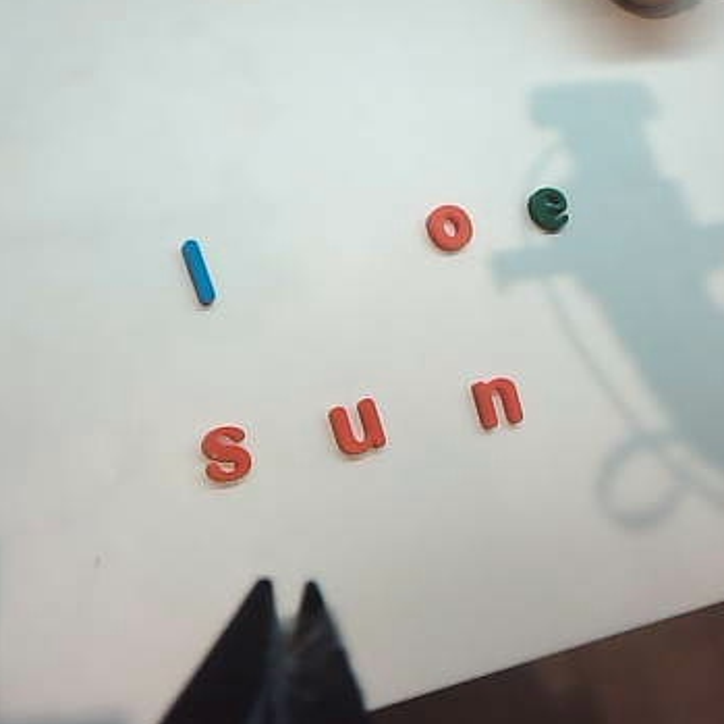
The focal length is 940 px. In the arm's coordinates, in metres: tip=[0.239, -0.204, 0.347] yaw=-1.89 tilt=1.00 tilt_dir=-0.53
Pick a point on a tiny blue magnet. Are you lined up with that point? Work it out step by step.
Tiny blue magnet: pixel (189, 247)
Where the gripper would land if lowered straight down: (85, 681)
Error right in the picture ≈ 0.018 m
Error up in the picture ≈ 0.183 m
Picture right, in the arm's axes = (cos(yaw), sin(yaw)) = (cos(-1.89), sin(-1.89)) = (-0.314, -0.949)
Picture up, in the arm's axes = (-sin(yaw), cos(yaw)) = (0.949, -0.314)
Move = error right × picture right + error up × picture up = 0.018 × (-0.314, -0.949) + 0.183 × (0.949, -0.314) = (0.168, -0.075) m
Goal = tip + move = (0.239, -0.204) + (0.168, -0.075) = (0.407, -0.279) m
Length of the move = √(0.168² + (-0.075)²) = 0.184 m
Lined up (within 0.02 m)? 0.184 ≥ 0.02, so no
